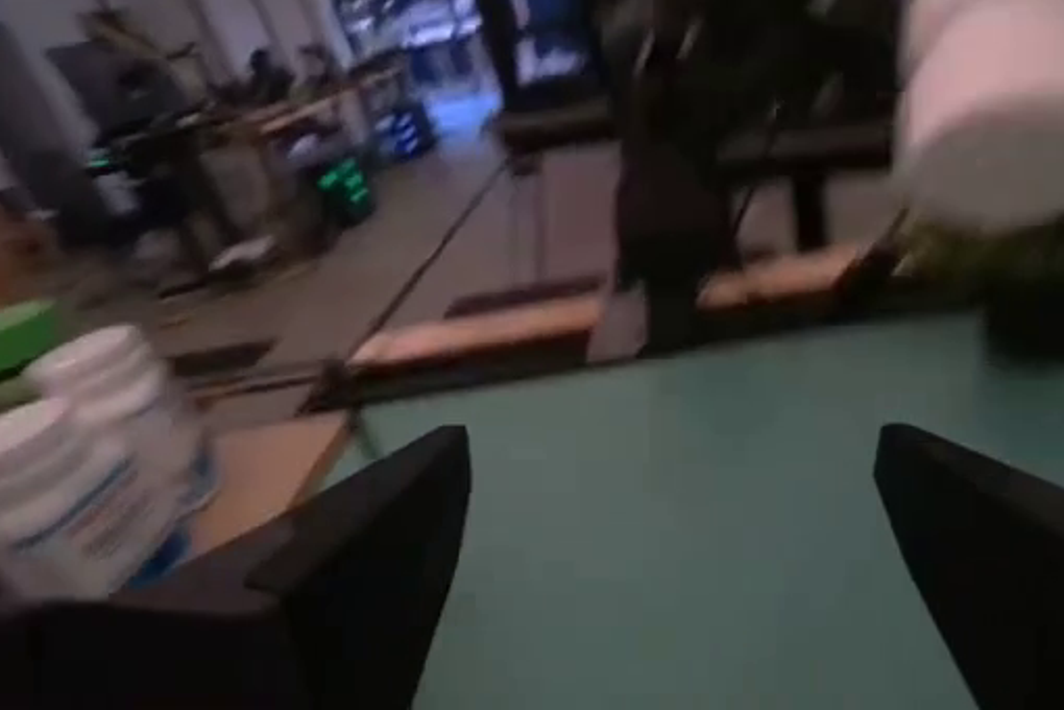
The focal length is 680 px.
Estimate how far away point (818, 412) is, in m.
0.496
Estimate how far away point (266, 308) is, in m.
3.397
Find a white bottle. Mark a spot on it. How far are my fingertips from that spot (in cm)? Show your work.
Where the fingertips would meet: at (677, 458), depth ≈ 11.0 cm
White bottle: at (101, 372), depth ≈ 27.8 cm
Ahead = object depth − fingertip depth = 27.8 − 11.0 = 16.8 cm
Right of the fingertips ≈ -22.4 cm
Down from the fingertips ≈ -0.6 cm
Total distance = √(ahead² + right² + down²) = √(16.8² + (-22.4)² + (-0.6)²) = 28.0 cm
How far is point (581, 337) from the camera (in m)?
0.656
